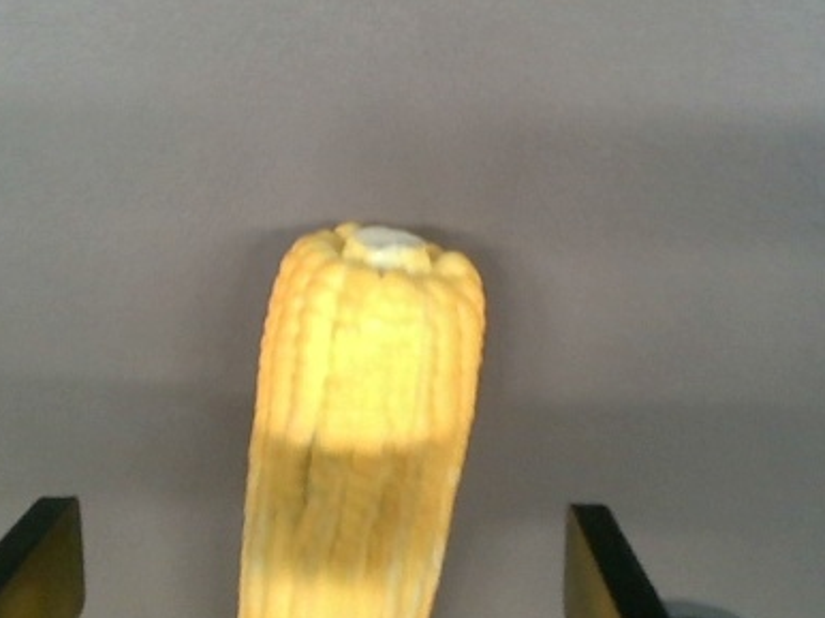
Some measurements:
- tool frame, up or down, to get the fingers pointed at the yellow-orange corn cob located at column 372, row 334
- up
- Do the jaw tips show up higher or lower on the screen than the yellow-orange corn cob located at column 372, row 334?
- lower
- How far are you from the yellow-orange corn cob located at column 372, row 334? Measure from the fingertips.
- approximately 0.039 m
